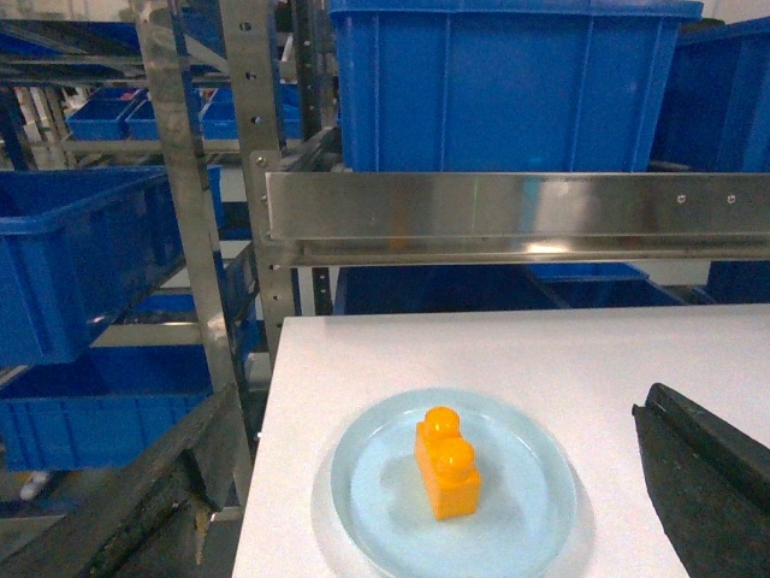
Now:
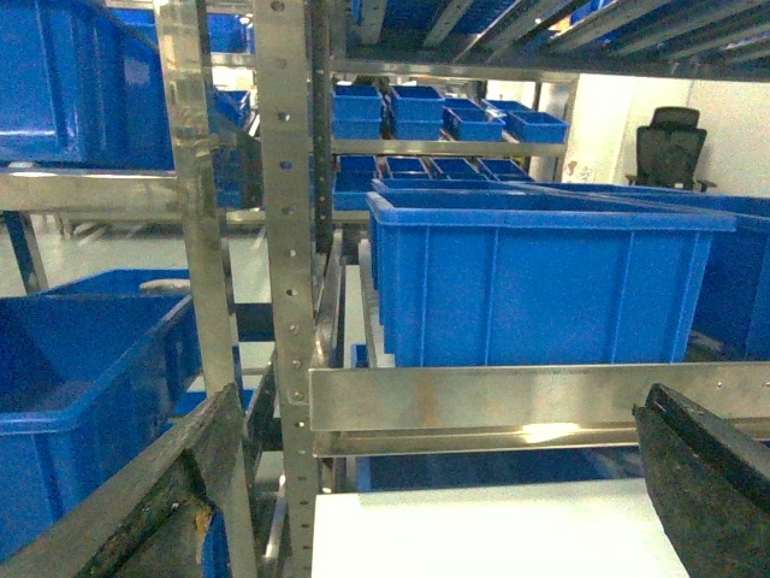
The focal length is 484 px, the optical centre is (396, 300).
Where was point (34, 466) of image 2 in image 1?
[11, 273]
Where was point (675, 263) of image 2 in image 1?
[638, 57]
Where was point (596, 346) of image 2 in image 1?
[555, 153]
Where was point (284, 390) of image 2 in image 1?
[256, 228]
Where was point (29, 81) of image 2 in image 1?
out of view
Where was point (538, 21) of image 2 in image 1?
out of view
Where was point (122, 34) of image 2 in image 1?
out of view
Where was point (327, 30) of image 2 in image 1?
out of view
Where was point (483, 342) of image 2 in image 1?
[439, 146]
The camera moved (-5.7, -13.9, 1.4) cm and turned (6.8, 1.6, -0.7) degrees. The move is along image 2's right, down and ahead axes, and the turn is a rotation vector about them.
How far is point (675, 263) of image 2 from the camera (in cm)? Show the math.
Same point in image 1: (638, 57)
Lens distortion: small
Corrected for the turn = (638, 57) rotated by (-6.8, -1.6, 0.7) degrees = (612, 130)
Disparity in y = 130 − 263 = -133 px
Pixels from centre = 130 − 300 = -170 px
Depth = (focal length × move down − pixels from centre × move ahead) / disparity = (484 × (-13.9) − (-170) × 1.4) / (-133) = (-6727.6 − (-238)) / (-133) = -6489.6 / (-133) = 48.8 cm
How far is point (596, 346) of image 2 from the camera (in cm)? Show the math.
Same point in image 1: (555, 153)
Lens distortion: small
Corrected for the turn = (555, 153) rotated by (-6.8, -1.6, 0.7) degrees = (537, 217)
Disparity in y = 217 − 346 = -129 px
Pixels from centre = 217 − 300 = -83 px
Depth = (focal length × move down − pixels from centre × move ahead) / disparity = (484 × (-13.9) − (-83) × 1.4) / (-129) = (-6727.6 − (-116.2)) / (-129) = -6611.4 / (-129) = 51.3 cm
